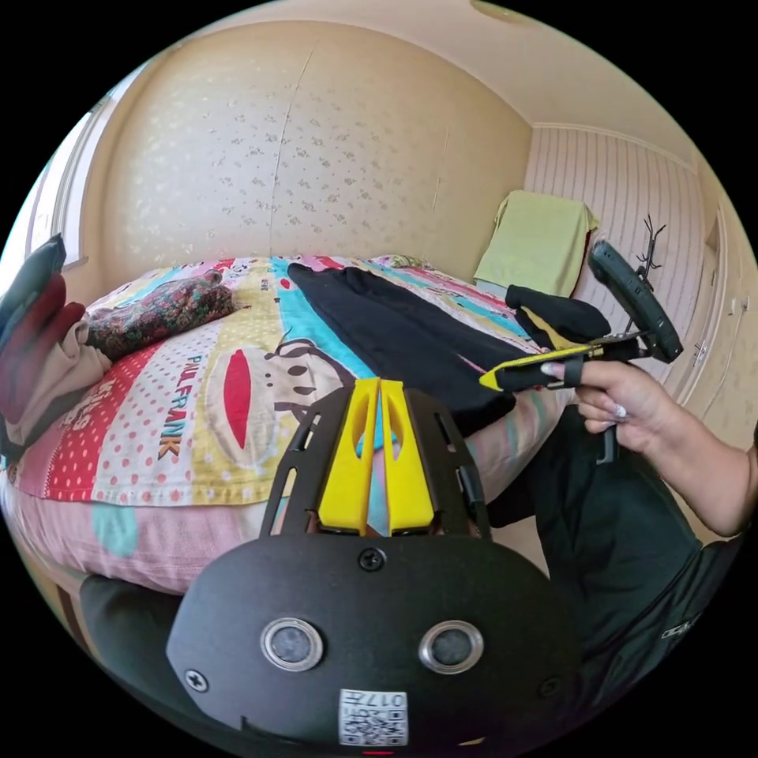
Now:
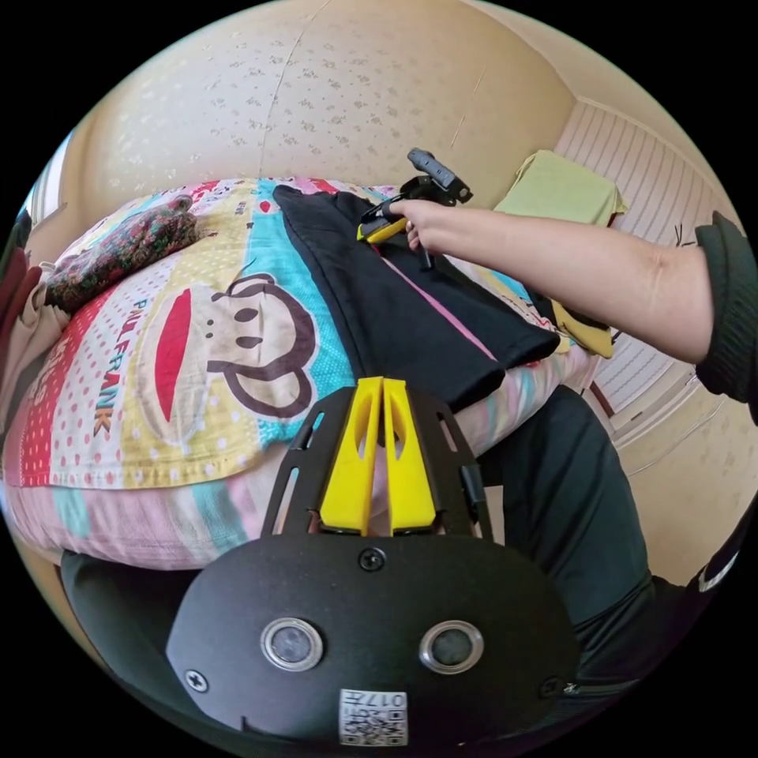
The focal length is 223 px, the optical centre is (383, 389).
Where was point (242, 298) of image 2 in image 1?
[291, 358]
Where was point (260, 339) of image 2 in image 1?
[314, 388]
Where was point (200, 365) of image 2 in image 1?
[268, 406]
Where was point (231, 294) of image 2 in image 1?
[280, 354]
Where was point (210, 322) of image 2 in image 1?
[268, 375]
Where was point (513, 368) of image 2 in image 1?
[522, 391]
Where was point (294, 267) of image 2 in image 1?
[326, 334]
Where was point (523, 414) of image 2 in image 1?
[540, 430]
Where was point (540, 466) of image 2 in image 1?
[567, 476]
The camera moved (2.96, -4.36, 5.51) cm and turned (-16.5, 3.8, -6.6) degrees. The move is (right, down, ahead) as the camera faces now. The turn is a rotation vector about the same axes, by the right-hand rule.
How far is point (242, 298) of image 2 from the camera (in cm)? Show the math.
Same point in image 1: (291, 358)
Lens distortion: too large to triangulate
Estimated depth ~ 25.7 cm
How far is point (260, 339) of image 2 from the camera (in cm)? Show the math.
Same point in image 1: (314, 388)
Lens distortion: too large to triangulate
Estimated depth ~ 23.1 cm
